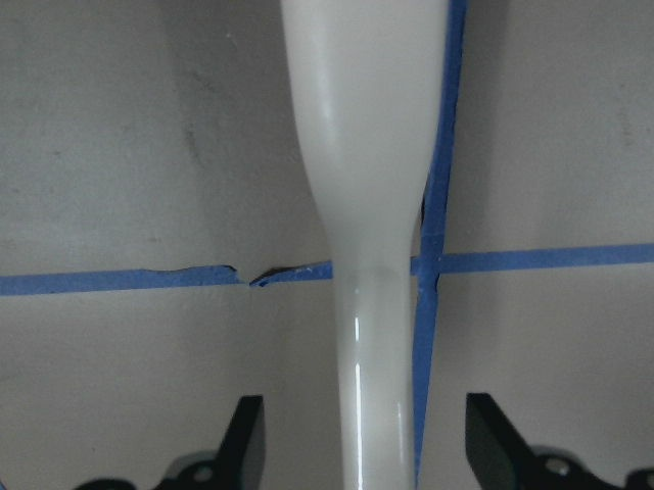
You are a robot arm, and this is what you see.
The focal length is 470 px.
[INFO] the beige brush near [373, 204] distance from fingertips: 3in.
